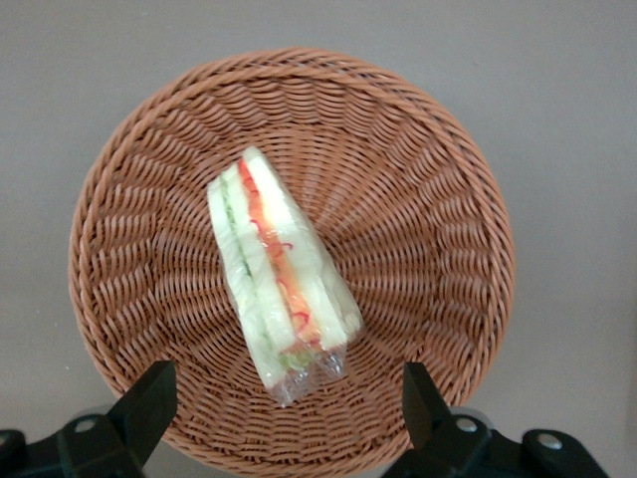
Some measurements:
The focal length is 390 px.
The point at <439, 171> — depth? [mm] Around 258 millimetres.
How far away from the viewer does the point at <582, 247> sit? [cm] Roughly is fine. Around 31 centimetres.
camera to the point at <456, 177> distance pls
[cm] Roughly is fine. Around 25 centimetres.
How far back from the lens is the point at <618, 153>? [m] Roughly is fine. Around 0.29 metres.
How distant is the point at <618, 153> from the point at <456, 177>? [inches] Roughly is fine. Around 6 inches.
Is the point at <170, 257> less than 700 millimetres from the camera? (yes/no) Yes.
